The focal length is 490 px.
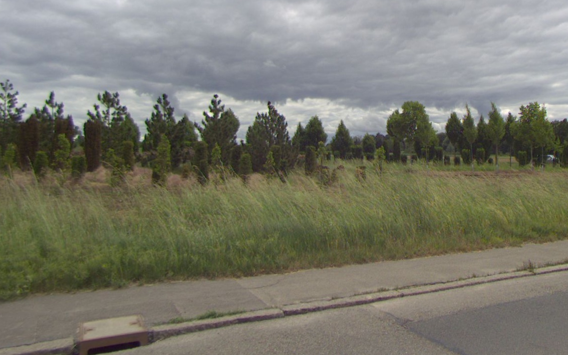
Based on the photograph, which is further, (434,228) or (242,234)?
(434,228)

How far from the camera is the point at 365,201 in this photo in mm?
8531

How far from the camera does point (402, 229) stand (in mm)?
7894

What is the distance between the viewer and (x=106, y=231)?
6652mm

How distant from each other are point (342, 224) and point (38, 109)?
2584cm

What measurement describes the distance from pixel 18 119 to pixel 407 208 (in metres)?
23.5

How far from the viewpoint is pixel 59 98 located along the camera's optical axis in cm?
2991

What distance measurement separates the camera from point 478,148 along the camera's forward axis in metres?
47.6

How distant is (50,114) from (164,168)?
1655 centimetres

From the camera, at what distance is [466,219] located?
329 inches

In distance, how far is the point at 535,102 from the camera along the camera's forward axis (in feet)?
115

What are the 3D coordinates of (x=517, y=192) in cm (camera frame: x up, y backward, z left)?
(-31, -993, -496)

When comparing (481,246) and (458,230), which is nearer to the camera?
(481,246)

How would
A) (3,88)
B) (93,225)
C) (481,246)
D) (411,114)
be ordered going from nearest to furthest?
1. (93,225)
2. (481,246)
3. (3,88)
4. (411,114)

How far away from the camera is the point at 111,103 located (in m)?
29.4

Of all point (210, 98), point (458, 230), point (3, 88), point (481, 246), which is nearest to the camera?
point (481, 246)

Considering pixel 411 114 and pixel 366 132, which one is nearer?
pixel 411 114

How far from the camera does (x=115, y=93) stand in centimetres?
2930

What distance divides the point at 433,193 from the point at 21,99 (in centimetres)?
2806

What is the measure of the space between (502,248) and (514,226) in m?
1.24

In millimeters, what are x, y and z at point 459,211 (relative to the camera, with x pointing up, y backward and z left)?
(-595, -8443, -3111)

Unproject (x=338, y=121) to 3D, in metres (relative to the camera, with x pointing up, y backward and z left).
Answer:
(6.12, -55.82, -6.31)

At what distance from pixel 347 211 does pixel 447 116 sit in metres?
49.1
